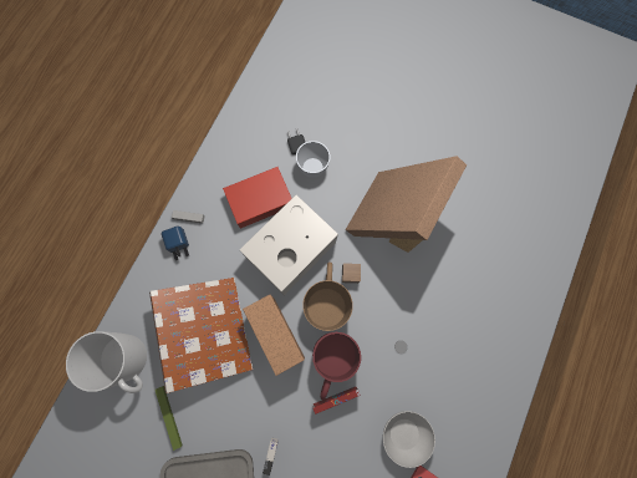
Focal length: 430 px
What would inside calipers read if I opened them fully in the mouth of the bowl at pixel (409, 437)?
8.9 centimeters.
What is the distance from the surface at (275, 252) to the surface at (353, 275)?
15.8 centimeters.
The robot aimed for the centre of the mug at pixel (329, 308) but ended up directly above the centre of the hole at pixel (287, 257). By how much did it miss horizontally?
11.2 centimeters.
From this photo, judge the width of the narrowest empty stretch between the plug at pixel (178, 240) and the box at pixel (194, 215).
1.8 centimeters.
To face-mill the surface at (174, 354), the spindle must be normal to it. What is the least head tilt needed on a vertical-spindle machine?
25°.
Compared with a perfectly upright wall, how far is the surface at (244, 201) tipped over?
90°.
